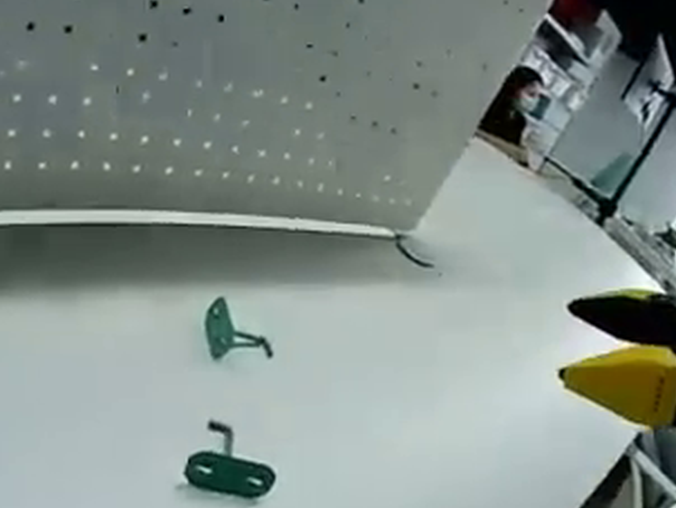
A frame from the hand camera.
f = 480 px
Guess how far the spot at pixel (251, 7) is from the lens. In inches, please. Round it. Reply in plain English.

Relative to the camera, the spot at pixel (251, 7) sits at a depth of 12 inches.

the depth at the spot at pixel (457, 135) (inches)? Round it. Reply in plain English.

Seen from the camera, the spot at pixel (457, 135) lies at a depth of 20 inches.

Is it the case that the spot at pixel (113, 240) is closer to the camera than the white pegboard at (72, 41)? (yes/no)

No.

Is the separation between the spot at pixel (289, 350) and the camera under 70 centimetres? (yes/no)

Yes.

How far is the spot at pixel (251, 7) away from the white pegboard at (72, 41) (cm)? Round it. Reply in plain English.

The vector from the spot at pixel (251, 7) to the white pegboard at (72, 41) has a length of 13 centimetres.

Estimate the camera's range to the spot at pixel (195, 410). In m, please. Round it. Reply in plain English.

The spot at pixel (195, 410) lies at roughly 0.25 metres from the camera.

